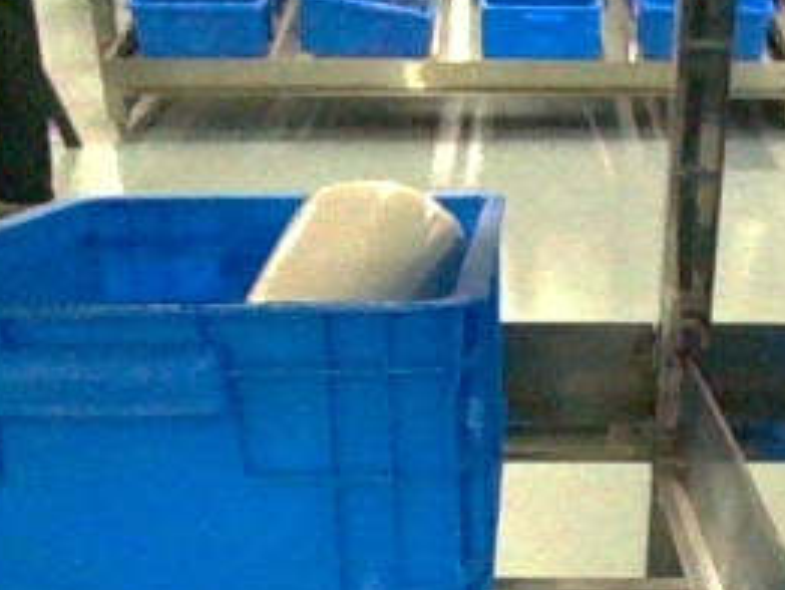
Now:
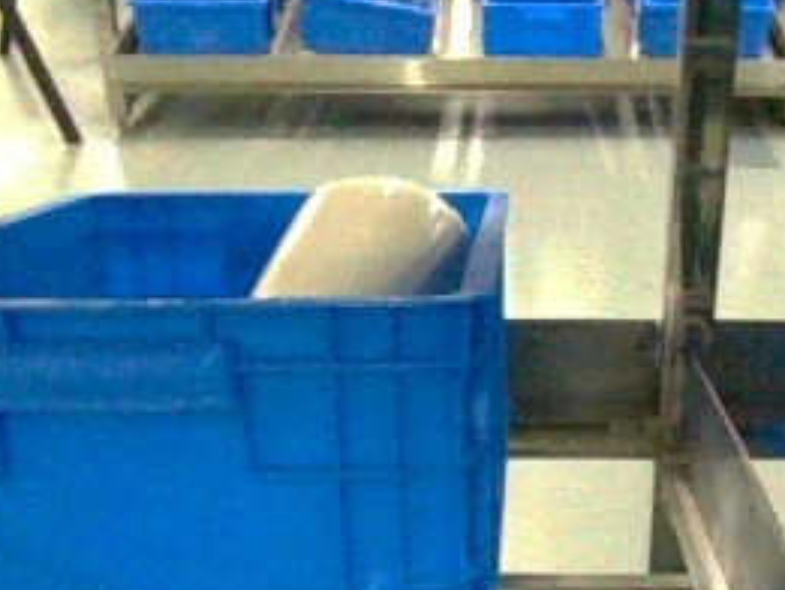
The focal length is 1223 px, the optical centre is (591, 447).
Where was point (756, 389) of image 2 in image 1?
[752, 392]
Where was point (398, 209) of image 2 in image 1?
[394, 212]
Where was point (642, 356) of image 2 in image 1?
[638, 359]
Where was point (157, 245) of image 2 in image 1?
[154, 249]
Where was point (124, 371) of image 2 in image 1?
[118, 376]
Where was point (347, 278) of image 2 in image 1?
[341, 282]
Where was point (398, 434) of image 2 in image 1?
[392, 439]
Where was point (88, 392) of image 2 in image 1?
[82, 397]
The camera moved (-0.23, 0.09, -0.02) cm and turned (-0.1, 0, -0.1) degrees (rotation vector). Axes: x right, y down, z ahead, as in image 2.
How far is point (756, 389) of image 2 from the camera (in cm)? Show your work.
In image 1: (752, 392)
Lens distortion: small
Corrected for the turn = (752, 392) rotated by (0.1, 0, 0.1) degrees = (752, 390)
Parallax in x = 752 − 756 = -4 px, too small to triangulate
Depth ≈ 95.3 cm
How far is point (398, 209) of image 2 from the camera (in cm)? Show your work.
In image 1: (394, 212)
Lens distortion: small
Corrected for the turn = (394, 212) rotated by (0.1, 0, 0.1) degrees = (394, 209)
Parallax in x = 394 − 398 = -4 px, too small to triangulate
Depth ≈ 84.3 cm
